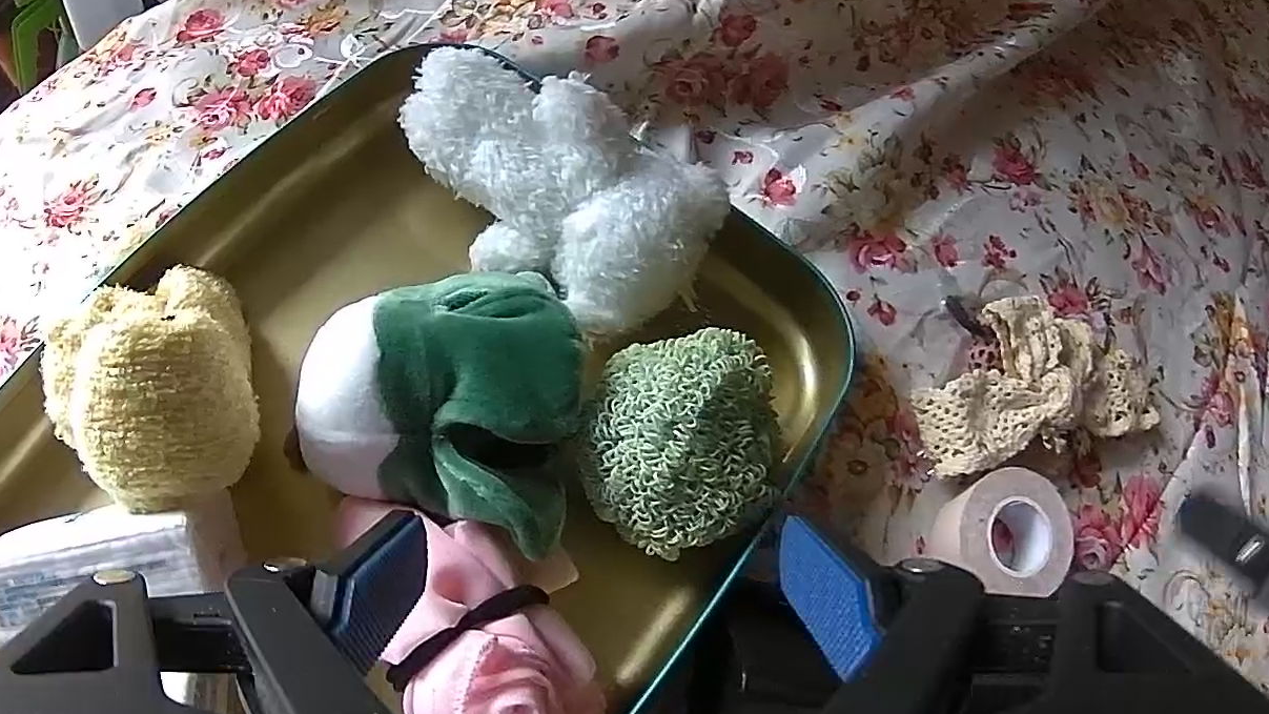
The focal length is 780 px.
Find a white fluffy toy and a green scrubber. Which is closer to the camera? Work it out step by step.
White fluffy toy: pixel (593, 209), depth ≈ 24.3 cm
Green scrubber: pixel (681, 428), depth ≈ 20.3 cm
Depths: 20.3 < 24.3
Closer: green scrubber
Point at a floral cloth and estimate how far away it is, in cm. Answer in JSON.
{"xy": [1037, 81], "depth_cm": 35.4}
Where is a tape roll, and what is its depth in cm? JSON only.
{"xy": [1008, 532], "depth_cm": 24.5}
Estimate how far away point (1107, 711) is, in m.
0.057
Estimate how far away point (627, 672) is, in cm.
20.9
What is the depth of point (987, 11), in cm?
34.3
